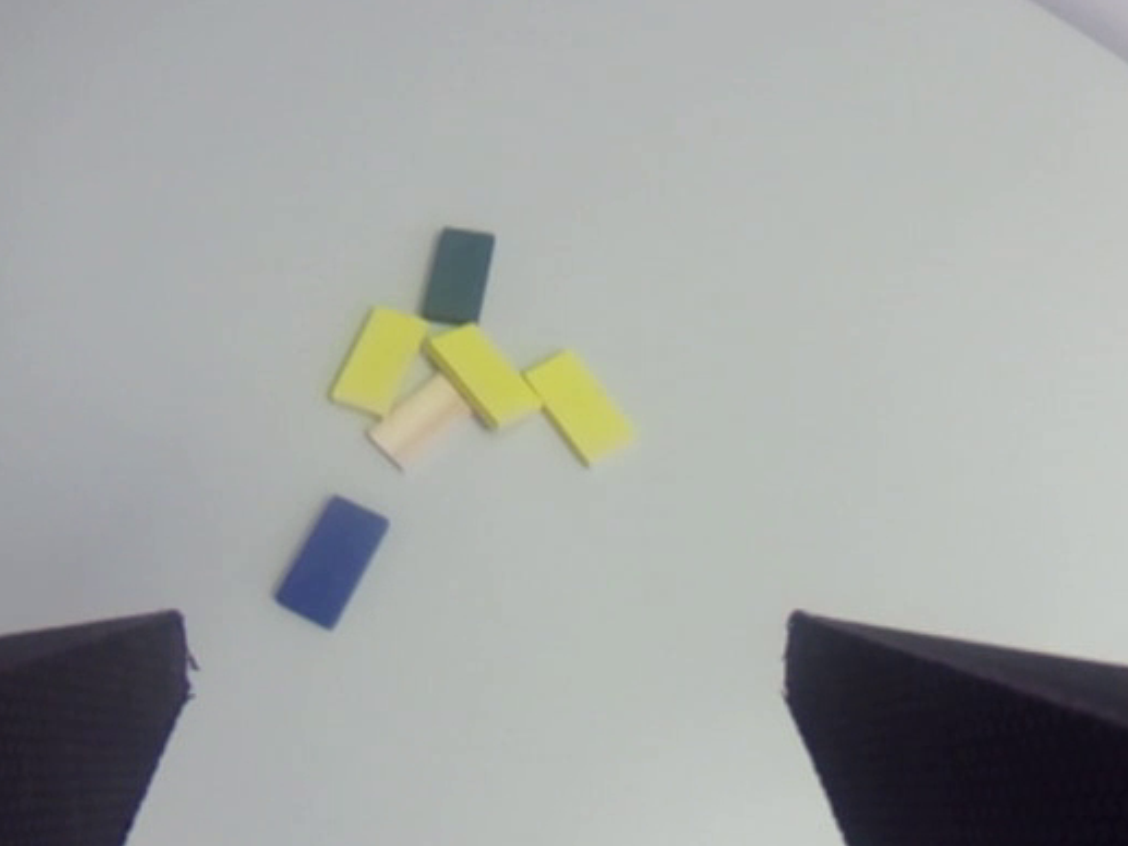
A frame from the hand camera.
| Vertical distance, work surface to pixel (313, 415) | 0.0 cm |
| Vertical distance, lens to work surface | 31.4 cm |
